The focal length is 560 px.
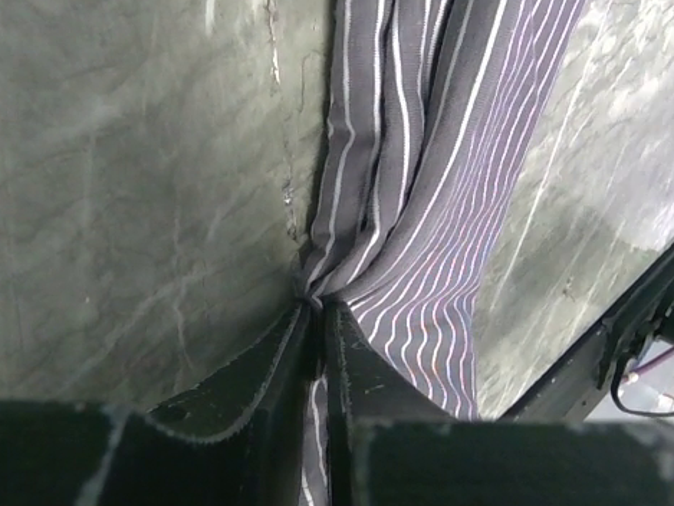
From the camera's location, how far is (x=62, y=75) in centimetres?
8.6

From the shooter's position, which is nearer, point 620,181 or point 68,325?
point 68,325

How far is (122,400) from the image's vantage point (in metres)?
0.123

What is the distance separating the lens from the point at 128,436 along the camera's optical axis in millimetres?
40

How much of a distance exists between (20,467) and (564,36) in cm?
17.6

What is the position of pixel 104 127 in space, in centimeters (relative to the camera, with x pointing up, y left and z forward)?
(2.1, 3.9, 9.4)

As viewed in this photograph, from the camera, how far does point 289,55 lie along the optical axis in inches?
4.44

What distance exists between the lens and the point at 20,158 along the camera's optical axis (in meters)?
0.087

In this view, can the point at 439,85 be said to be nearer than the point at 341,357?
No

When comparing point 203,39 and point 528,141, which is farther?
point 528,141

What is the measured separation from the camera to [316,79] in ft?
0.394

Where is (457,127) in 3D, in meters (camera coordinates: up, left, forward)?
(0.030, -0.028, 0.132)

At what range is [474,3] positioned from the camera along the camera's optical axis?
0.121 metres

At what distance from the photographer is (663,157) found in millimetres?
319

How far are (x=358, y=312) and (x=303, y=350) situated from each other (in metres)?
0.026

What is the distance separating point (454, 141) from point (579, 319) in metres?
0.257

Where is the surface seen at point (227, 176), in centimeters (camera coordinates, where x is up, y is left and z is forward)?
(1.6, 2.2, 11.6)

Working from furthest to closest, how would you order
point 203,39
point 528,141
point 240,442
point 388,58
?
point 528,141 > point 388,58 > point 203,39 > point 240,442

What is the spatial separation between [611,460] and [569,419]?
1.467 ft

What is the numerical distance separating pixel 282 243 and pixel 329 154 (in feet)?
0.079

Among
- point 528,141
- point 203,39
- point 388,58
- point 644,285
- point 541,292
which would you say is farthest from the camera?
point 644,285

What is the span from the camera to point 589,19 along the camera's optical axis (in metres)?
0.190

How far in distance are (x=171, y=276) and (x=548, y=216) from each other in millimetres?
176
